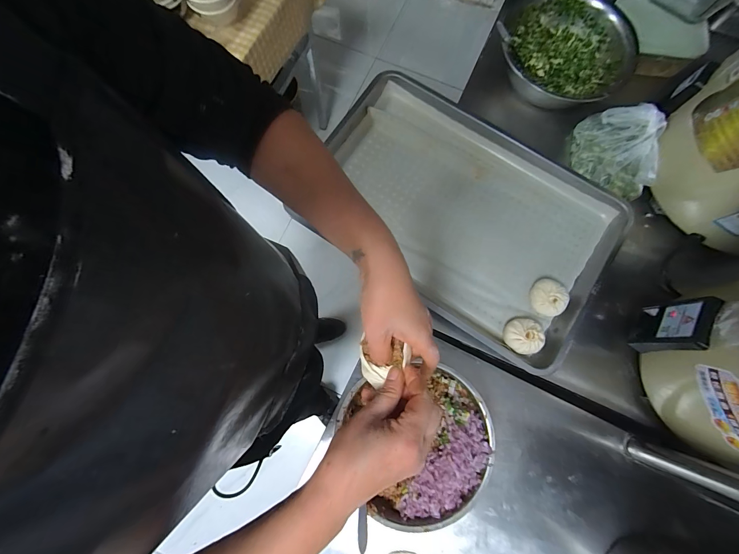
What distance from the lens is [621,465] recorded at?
57.4 centimetres

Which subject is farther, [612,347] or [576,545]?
[612,347]

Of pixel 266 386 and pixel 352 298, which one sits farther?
pixel 352 298

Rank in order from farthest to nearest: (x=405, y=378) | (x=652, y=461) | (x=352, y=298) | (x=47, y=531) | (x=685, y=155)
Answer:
(x=352, y=298)
(x=685, y=155)
(x=652, y=461)
(x=405, y=378)
(x=47, y=531)

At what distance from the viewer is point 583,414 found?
60.0 cm

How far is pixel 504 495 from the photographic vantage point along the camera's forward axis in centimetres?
55.6

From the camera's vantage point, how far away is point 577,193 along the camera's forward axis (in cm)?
66.5

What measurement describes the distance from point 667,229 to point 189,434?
34.80 inches

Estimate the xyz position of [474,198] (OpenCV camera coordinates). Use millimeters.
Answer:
(220, -165, 674)

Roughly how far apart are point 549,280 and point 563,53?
517mm

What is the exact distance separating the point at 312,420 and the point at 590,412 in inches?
35.89

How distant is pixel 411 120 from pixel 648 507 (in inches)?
33.44

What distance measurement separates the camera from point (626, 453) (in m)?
0.577

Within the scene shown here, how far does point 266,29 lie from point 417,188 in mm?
643

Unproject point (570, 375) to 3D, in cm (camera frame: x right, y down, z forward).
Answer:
(43.9, 21.5, 70.0)

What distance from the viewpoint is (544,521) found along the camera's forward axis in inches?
21.77

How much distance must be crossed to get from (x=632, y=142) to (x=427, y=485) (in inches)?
29.03

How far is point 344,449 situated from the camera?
0.900 feet

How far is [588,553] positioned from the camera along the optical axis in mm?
544

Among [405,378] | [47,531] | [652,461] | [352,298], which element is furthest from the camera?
[352,298]

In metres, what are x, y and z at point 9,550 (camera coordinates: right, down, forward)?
(-0.167, 0.127, 0.148)

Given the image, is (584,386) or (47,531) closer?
(47,531)

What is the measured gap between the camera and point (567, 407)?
0.602m
